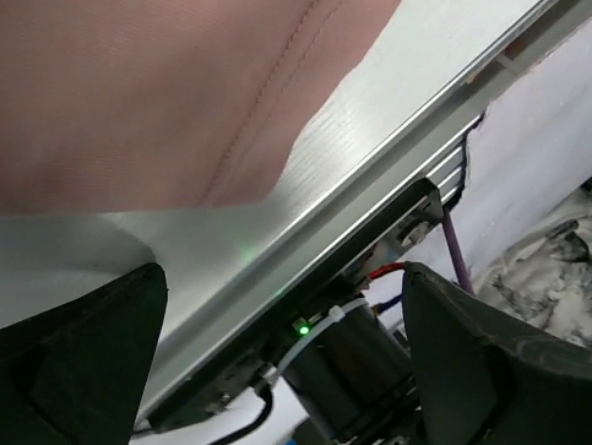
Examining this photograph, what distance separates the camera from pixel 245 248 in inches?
7.04

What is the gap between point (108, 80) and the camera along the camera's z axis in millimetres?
87

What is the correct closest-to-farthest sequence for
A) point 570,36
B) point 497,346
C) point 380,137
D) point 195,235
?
1. point 497,346
2. point 195,235
3. point 380,137
4. point 570,36

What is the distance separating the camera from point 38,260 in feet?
0.373

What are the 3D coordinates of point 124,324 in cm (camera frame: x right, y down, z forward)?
(-4.2, 2.5, 11.8)

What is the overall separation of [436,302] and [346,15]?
0.069 meters

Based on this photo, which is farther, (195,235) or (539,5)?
(539,5)

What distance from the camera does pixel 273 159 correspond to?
0.462 ft

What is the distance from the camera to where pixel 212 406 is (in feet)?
0.930

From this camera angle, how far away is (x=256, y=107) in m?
0.118

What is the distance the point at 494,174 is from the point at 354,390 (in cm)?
19.2

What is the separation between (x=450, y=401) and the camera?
0.098 meters

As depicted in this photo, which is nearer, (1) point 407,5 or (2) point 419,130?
(1) point 407,5

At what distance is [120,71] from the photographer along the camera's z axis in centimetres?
8.7

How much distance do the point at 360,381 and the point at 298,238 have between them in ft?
0.249

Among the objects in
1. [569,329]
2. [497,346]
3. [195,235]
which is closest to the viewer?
[497,346]

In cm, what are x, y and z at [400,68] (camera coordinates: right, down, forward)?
(3.3, -4.9, 15.1)

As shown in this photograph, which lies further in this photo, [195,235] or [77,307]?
[195,235]

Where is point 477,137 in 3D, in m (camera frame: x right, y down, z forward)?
(0.094, -0.044, 0.249)

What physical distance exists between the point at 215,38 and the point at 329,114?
0.187 ft

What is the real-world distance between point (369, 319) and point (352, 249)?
39 millimetres

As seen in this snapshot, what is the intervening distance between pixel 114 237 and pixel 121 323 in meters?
0.023

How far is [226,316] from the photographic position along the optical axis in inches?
9.67
